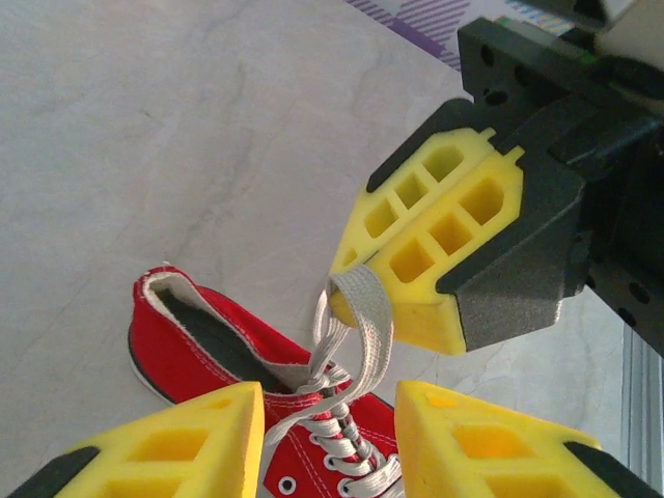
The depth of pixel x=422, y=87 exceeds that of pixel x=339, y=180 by 0.132 m.
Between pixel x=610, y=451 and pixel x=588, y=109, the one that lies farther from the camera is pixel x=610, y=451.
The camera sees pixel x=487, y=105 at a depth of 0.114 m.
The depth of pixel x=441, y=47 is 0.617 m.
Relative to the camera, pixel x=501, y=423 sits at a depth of 0.071 m.
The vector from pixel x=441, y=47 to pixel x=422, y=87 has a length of 0.165 m.
